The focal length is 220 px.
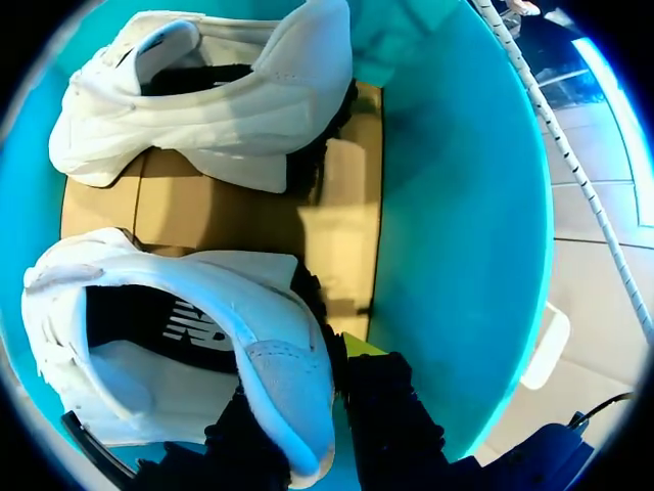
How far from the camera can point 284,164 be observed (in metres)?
0.121

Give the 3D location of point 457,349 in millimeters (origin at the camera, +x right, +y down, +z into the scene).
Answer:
(64, 48, 83)

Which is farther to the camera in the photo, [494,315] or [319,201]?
[319,201]

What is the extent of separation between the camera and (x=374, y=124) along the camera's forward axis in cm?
16.8

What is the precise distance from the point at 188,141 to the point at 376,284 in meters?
0.165

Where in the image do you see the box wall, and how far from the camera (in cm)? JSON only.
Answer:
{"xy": [460, 205], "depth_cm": 9.1}

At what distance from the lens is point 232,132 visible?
0.079 metres

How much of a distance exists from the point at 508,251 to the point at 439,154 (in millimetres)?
69

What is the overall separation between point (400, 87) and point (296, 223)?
0.482 feet

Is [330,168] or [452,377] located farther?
[330,168]

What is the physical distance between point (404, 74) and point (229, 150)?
15.4 centimetres

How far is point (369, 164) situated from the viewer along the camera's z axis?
0.169 m

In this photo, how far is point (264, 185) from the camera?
5.56 inches

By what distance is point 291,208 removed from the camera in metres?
0.158

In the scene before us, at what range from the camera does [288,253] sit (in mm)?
159

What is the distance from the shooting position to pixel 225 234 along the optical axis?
148mm

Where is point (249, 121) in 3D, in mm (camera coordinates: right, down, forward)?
(-31, -54, 75)

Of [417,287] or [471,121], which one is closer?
[471,121]
